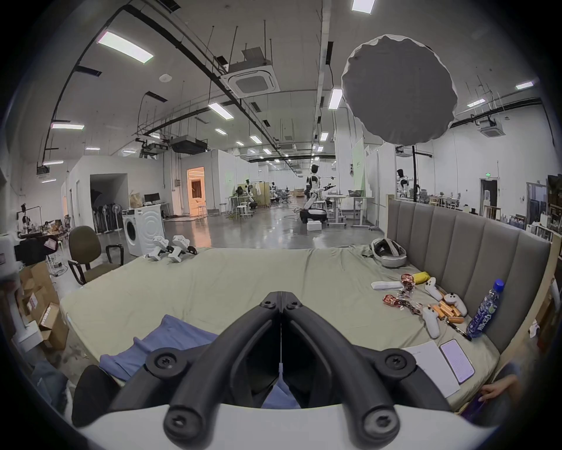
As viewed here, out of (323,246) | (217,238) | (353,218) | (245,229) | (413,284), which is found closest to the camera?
(413,284)

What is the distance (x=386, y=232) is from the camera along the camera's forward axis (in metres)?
1.073

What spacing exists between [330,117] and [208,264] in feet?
24.654

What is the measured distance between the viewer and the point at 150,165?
584.5 cm

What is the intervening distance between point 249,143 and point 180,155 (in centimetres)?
359.9

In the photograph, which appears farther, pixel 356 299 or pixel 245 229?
pixel 245 229

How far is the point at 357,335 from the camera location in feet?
1.325

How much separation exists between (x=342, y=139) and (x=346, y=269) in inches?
245.02

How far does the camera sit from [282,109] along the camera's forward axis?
6.602 meters

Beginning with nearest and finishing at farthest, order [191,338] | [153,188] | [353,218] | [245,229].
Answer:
[191,338] → [245,229] → [353,218] → [153,188]

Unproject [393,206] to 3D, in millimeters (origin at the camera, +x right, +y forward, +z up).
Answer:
(774, 979, 128)

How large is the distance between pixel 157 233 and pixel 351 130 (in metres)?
6.895

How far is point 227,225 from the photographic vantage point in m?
4.899

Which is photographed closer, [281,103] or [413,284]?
[413,284]

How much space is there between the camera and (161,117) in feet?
17.191

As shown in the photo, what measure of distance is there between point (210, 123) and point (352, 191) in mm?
7175

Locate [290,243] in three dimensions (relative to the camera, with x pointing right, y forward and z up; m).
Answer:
(0.168, 2.955, -0.328)

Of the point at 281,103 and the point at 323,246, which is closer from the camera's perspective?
the point at 323,246

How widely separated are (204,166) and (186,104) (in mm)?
3030

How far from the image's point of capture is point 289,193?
23.987 ft

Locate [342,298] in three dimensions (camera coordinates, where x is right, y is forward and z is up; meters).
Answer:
(0.246, 0.601, -0.293)

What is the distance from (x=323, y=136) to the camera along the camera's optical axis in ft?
21.686

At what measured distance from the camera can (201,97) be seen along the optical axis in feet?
15.244
